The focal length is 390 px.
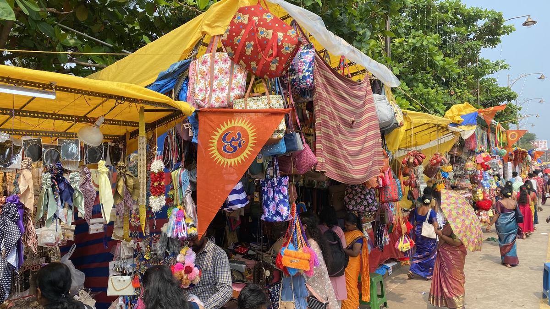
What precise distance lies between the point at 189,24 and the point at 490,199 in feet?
36.4

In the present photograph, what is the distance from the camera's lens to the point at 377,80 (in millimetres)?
5340

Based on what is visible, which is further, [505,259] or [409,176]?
[505,259]

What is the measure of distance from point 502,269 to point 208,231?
6754 millimetres

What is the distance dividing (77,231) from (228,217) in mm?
1943

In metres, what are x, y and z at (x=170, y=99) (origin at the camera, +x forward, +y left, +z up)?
(2.99, 0.81, 0.43)

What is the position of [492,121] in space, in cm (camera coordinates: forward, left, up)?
(1180, -664, 102)

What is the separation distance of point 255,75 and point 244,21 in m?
0.50

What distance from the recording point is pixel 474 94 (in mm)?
17797

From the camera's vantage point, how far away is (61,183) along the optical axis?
297 centimetres

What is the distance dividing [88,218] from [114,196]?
0.57 m

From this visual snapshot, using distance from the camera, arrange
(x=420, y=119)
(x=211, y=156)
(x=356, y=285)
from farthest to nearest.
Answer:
(x=420, y=119), (x=356, y=285), (x=211, y=156)

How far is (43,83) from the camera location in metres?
2.73

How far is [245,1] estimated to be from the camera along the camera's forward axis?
3869 mm

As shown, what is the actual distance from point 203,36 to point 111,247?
2.89 m

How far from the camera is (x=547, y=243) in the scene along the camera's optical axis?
11.2 metres

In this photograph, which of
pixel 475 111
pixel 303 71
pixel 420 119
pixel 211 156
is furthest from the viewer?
pixel 475 111

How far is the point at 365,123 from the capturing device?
14.8 feet

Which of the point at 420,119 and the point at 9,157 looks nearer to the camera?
the point at 9,157

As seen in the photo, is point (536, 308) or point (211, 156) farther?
point (536, 308)

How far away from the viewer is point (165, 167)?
11.9ft

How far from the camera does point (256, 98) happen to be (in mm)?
3293

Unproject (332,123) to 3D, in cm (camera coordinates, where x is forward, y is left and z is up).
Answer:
(407, -61, 32)
